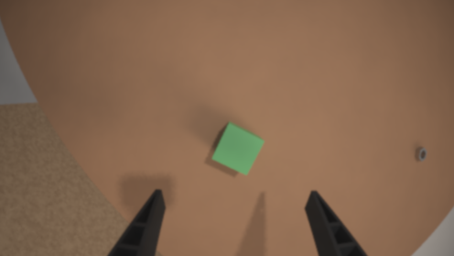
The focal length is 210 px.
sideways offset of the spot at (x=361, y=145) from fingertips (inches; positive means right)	5.4
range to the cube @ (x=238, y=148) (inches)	6.7
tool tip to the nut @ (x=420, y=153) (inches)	9.6
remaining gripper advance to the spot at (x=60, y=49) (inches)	5.2
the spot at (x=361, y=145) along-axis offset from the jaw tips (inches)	3.0
